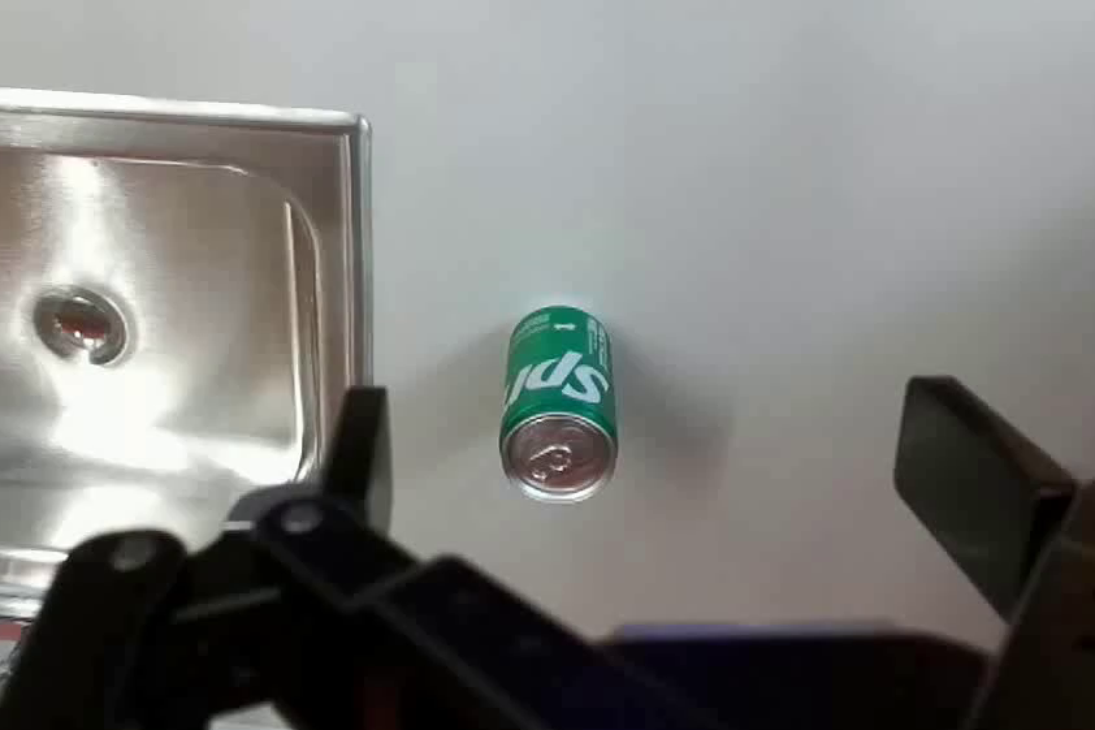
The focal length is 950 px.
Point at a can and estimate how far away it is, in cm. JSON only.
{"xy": [559, 381], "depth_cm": 47.8}
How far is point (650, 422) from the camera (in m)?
0.560
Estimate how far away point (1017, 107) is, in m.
0.453
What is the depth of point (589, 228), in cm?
50.4
